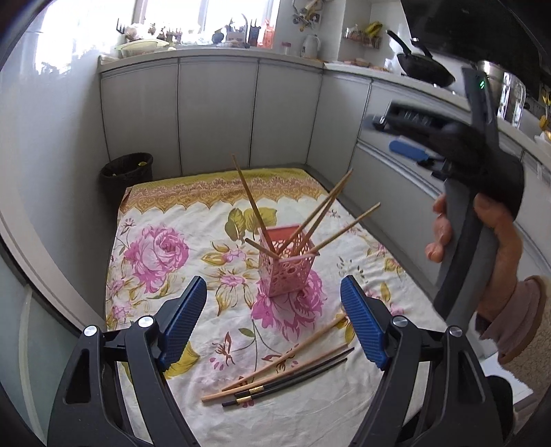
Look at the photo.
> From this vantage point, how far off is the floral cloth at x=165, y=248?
roughly 40.0 cm
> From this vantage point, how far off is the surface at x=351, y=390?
roughly 23.2 cm
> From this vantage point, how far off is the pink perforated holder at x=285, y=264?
roughly 30.7 cm
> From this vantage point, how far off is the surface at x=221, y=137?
roughly 104.8 cm
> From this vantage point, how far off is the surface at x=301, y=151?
roughly 133.4 cm
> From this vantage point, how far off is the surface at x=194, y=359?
roughly 24.9 cm
